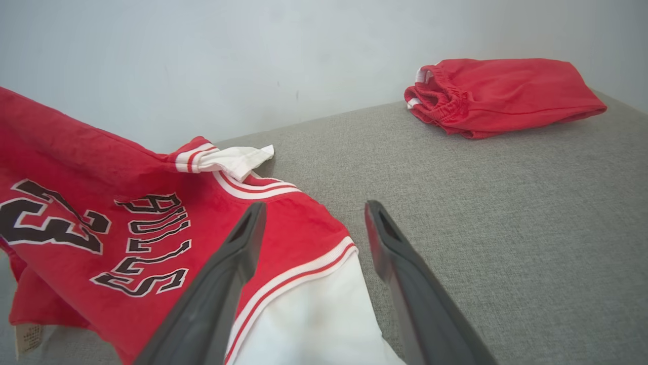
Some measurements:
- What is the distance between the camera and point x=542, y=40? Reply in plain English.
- Point x=542, y=40 lies at roughly 42.5 centimetres from the camera.
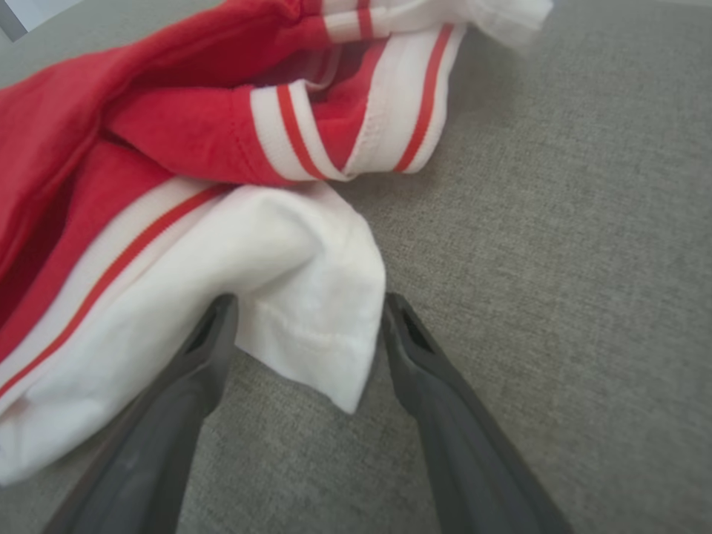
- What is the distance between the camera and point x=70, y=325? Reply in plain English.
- Point x=70, y=325 lies at roughly 8.2 centimetres from the camera.
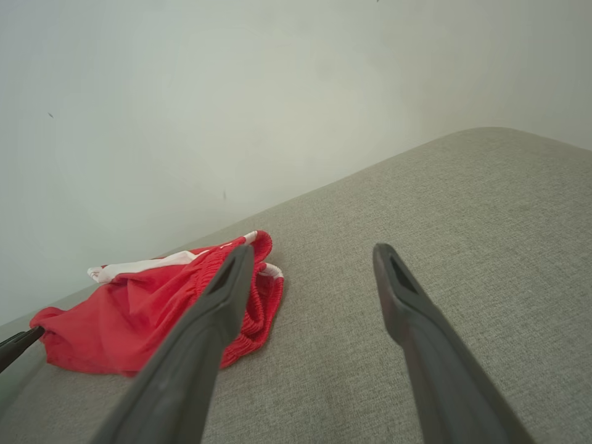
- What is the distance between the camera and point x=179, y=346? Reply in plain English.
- Point x=179, y=346 lies at roughly 6.9 centimetres from the camera.
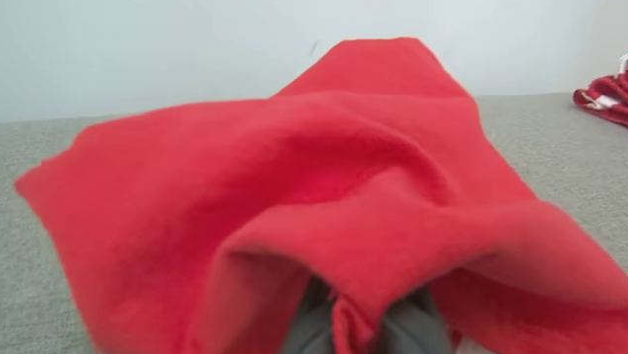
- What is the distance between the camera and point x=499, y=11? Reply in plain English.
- Point x=499, y=11 lies at roughly 55.1 centimetres from the camera.
